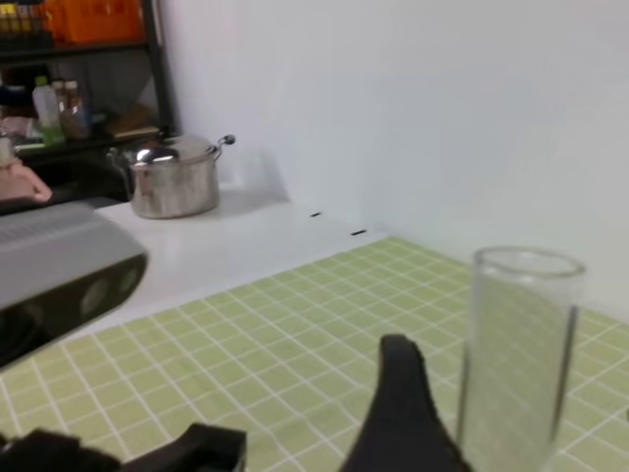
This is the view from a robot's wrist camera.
The surface at (387, 267) — depth?
Approximately 93cm

Camera-to-surface at (585, 31) range?
Approximately 69cm

Distance, the surface at (150, 215) to the surface at (261, 137)?
Approximately 31cm

Work out how far the surface at (46, 87) is from the camera's viewpoint.
Approximately 169cm

How far off is the surface at (150, 215) from whoever took this picture?
Approximately 129cm

How far is the surface at (358, 50) from me, looking through this camera?
Approximately 103cm

Which has the lower depth value, the surface at (261, 137) or the surface at (142, 25)?
The surface at (261, 137)

